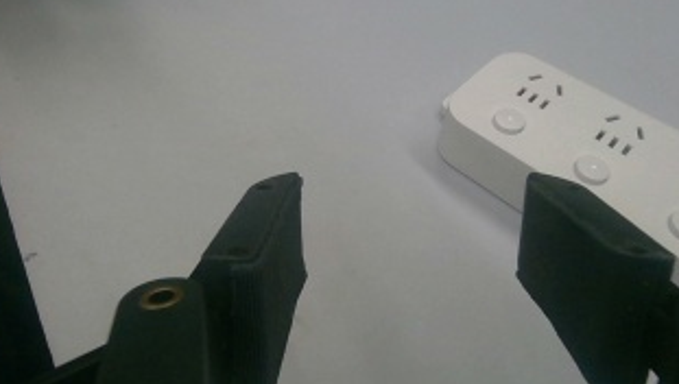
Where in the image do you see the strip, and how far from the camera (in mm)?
(664, 188), 191 mm

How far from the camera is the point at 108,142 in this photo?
0.251m

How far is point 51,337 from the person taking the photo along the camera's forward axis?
0.630 ft

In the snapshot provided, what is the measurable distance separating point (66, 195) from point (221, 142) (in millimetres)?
76

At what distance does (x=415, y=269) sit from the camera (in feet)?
0.679

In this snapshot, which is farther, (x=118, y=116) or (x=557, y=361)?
(x=118, y=116)

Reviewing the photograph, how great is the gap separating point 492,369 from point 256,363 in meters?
0.136

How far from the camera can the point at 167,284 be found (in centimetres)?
7.1

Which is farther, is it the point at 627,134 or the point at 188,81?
the point at 188,81

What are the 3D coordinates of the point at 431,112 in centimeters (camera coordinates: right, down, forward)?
(5.1, -4.5, 26.2)

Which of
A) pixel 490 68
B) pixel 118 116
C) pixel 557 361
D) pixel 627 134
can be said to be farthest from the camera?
pixel 118 116

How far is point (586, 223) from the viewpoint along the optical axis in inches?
3.09

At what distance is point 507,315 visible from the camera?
19.4 centimetres

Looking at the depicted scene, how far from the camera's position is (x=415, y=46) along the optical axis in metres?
0.297

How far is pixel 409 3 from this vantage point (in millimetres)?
324

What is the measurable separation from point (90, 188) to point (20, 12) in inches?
6.82

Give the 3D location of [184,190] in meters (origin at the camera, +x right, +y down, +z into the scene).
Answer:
(-0.075, -0.001, 0.233)

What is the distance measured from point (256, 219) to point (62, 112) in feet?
0.764
